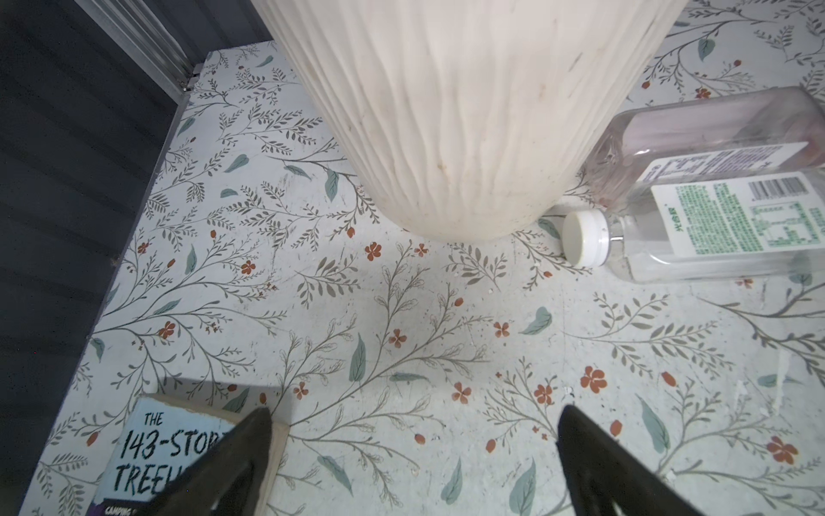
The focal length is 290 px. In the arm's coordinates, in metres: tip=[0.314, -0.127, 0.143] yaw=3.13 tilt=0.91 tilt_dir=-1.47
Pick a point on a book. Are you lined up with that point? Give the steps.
Book: at (173, 428)
Where the gripper would land if lowered vertically: (438, 410)
Error right in the picture ≈ -0.197 m
Error up in the picture ≈ -0.011 m
Picture right, in the arm's axes = (cos(yaw), sin(yaw)) = (cos(3.13), sin(3.13)) = (-1.000, 0.012)
Picture up, in the arm's axes = (-sin(yaw), cos(yaw)) = (-0.012, -1.000)
Move = error right × picture right + error up × picture up = -0.197 × (-1.000, 0.012) + (-0.011) × (-0.012, -1.000) = (0.197, 0.009) m
Target = tip + move = (0.314, -0.127) + (0.197, 0.009) = (0.511, -0.118) m
Distance to move = √(0.197² + 0.009²) = 0.197 m
Lined up (within 0.02 m)? 0.197 ≥ 0.02, so no
